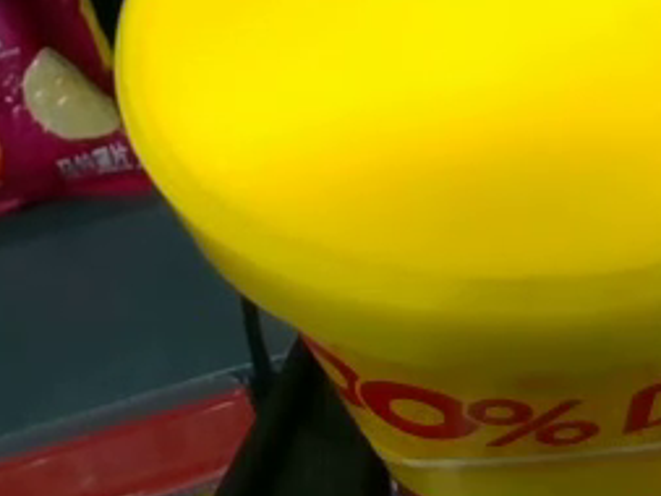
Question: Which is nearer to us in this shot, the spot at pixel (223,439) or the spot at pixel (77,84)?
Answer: The spot at pixel (223,439)

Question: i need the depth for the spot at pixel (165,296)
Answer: 18.1in

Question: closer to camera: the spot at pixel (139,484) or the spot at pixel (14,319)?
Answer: The spot at pixel (139,484)

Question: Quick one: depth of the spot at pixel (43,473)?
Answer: 15.7in

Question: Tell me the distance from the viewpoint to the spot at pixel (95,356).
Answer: 17.2in

